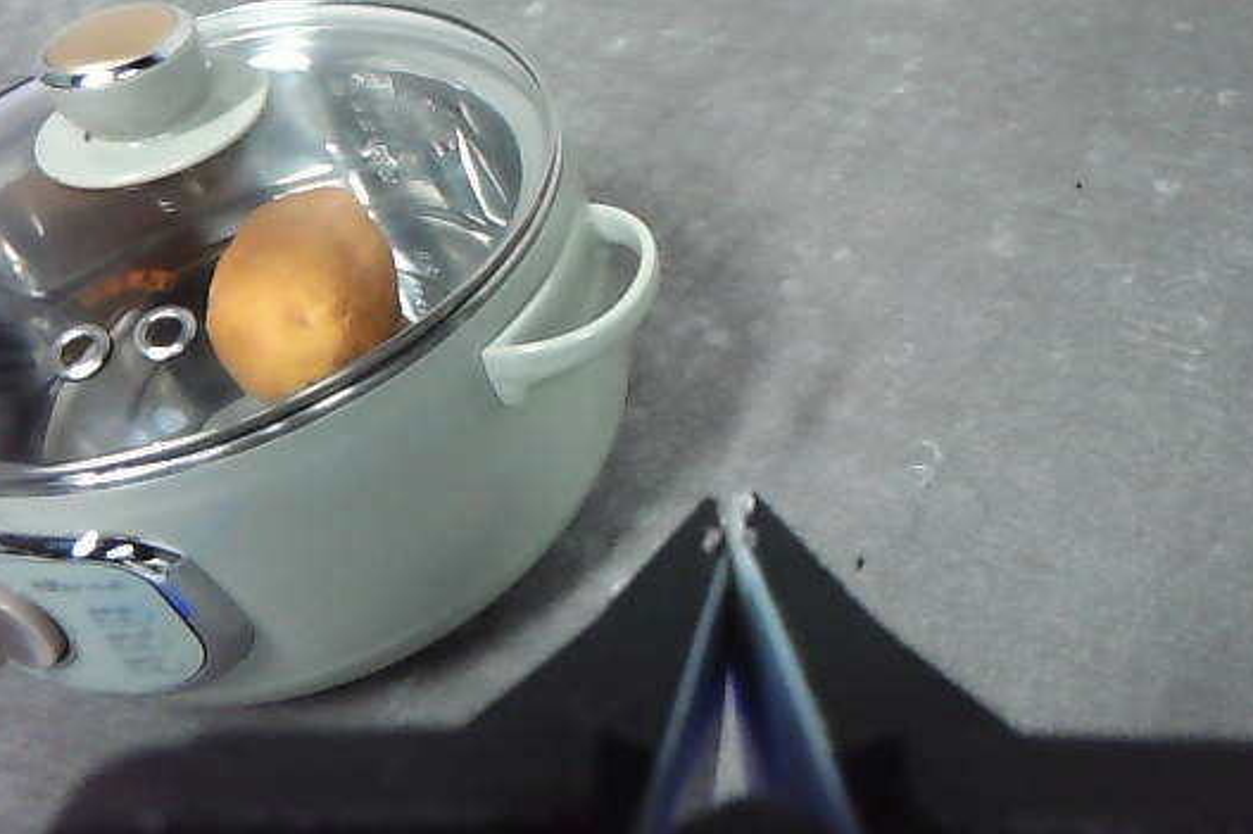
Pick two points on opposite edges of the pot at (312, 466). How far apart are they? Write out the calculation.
True size ≈ 26.3 cm
Edges: (306, 1), (306, 692)
Apparent size = 692 − 1 = 691 px
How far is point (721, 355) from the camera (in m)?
0.47
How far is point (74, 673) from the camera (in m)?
0.32
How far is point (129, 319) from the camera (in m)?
0.42
